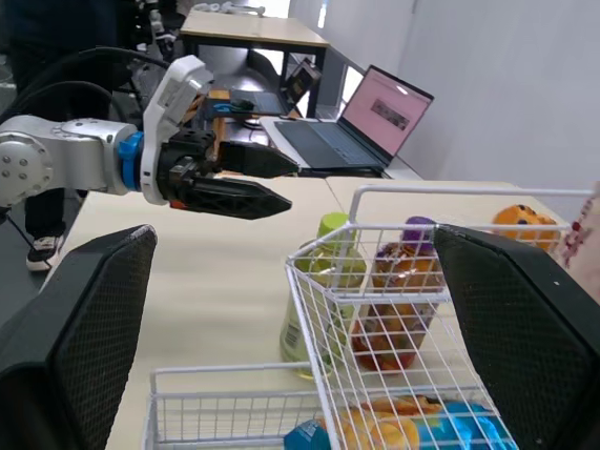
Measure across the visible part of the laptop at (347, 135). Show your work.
True size: about 35.8 cm
Endpoints: (306, 161), (422, 91)
Size in pixels = sqrt((422 - 306)^2 + (161 - 91)^2) = 135 px
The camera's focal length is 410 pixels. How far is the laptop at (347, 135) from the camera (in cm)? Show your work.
Distance from the camera = focal length * true size / size in pixels = 410 * 35.8 / 135 = 108.7 cm
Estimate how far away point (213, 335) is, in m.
0.41
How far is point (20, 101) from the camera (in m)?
0.36
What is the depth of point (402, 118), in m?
1.11
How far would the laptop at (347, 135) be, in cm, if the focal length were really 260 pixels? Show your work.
Distance from the camera = focal length * true size / size in pixels = 260 * 35.8 / 135 = 68.9 cm
